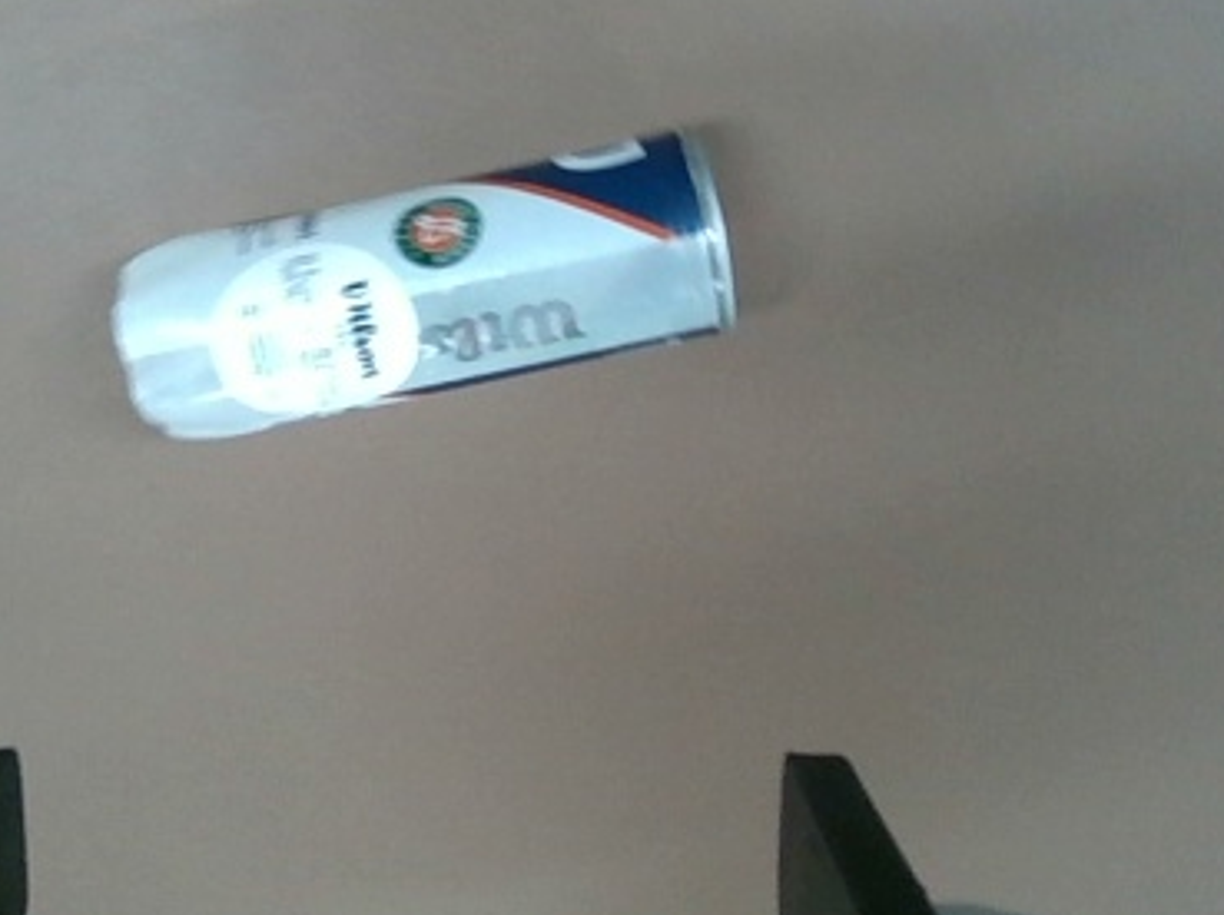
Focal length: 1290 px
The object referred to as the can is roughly 8.3 inches long.
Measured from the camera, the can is 17.3 inches away.
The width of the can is 2.7 inches.
